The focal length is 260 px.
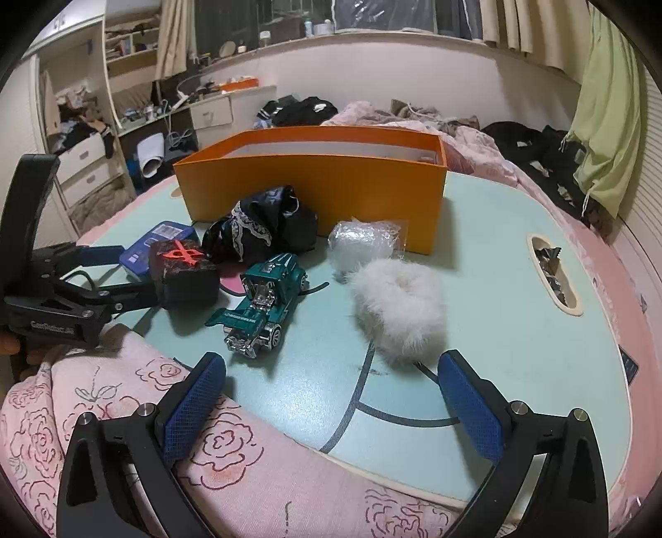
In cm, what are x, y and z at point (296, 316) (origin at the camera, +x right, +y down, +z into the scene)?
(-2.2, 2.2, 15.4)

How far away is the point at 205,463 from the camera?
0.214 feet

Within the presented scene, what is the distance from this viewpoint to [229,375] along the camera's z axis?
125mm

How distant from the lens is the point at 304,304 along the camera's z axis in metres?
0.161

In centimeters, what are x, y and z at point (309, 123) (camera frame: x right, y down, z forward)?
(-12.6, -88.5, 121.4)

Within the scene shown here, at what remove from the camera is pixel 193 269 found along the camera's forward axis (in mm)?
145

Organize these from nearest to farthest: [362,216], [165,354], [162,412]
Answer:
[162,412]
[165,354]
[362,216]

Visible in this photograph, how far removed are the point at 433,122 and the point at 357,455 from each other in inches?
51.76

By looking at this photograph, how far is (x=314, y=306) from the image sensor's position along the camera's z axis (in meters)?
0.160

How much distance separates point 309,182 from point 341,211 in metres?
0.034

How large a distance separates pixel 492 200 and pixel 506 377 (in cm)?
23.8

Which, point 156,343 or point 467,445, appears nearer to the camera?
point 467,445

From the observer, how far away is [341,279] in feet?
0.580

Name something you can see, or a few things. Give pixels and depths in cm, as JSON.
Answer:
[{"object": "mint lap table", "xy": [476, 265], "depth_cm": 17.0}]

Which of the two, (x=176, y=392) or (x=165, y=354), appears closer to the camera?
(x=176, y=392)

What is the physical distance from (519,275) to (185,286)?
9.41 inches

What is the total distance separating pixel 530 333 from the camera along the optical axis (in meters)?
0.115

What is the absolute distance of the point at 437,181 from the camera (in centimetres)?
14.8
